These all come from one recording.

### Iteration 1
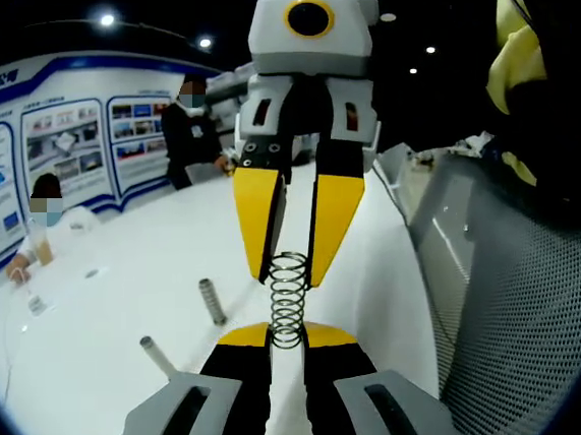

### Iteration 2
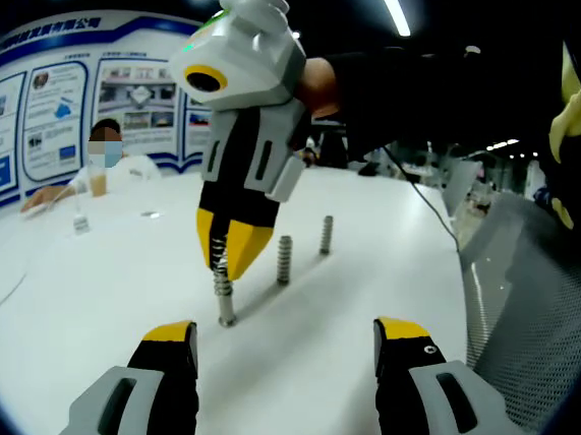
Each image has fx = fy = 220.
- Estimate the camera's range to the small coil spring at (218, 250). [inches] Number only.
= 6.2
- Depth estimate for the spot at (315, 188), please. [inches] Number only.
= 31.9
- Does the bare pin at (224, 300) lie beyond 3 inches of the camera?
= Yep
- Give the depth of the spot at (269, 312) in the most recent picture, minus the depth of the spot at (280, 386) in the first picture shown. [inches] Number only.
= 2.3
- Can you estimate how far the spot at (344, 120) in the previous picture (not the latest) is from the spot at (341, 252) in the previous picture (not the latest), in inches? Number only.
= 10.1
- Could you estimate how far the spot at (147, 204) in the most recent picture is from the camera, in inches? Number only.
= 19.4
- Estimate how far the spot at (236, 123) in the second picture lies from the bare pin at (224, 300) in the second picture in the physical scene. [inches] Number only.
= 5.5
